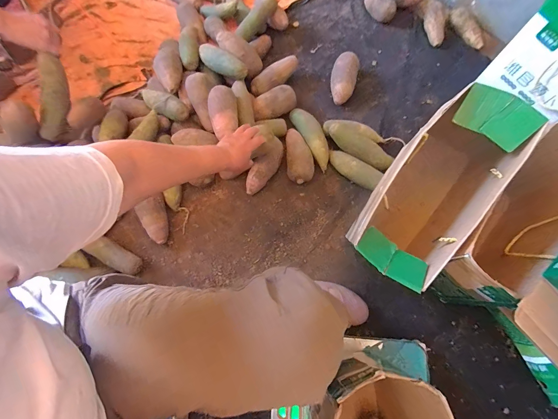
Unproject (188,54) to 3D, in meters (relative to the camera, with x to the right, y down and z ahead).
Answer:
(-0.259, -0.443, 0.796)

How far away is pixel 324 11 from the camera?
0.954 meters

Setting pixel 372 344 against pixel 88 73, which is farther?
pixel 88 73

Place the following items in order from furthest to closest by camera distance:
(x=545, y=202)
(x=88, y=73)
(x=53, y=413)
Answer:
(x=88, y=73)
(x=545, y=202)
(x=53, y=413)

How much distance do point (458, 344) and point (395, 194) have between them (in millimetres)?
388

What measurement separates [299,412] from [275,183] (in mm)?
544

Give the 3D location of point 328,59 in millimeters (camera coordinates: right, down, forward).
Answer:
(163, -493, 911)

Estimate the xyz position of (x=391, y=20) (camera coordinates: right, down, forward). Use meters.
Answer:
(0.369, -0.621, 0.914)

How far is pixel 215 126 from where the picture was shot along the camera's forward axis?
67.8 cm

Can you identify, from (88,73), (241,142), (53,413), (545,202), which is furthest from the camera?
(88,73)

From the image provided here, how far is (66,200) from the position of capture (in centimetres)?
22.7

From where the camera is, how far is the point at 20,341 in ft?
0.634

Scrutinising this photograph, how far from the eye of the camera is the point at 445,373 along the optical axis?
2.116ft

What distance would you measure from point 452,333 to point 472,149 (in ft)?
1.467

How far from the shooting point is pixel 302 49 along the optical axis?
3.026 feet

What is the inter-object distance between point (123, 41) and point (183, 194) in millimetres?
586

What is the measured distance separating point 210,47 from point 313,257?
669 millimetres

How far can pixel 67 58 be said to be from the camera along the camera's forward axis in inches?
35.65

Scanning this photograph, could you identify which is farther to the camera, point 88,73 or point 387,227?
point 88,73

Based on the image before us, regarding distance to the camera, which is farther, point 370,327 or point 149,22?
point 149,22

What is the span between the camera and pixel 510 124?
466 mm

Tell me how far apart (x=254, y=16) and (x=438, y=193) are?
75.3 cm

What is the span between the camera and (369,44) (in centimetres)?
92.9
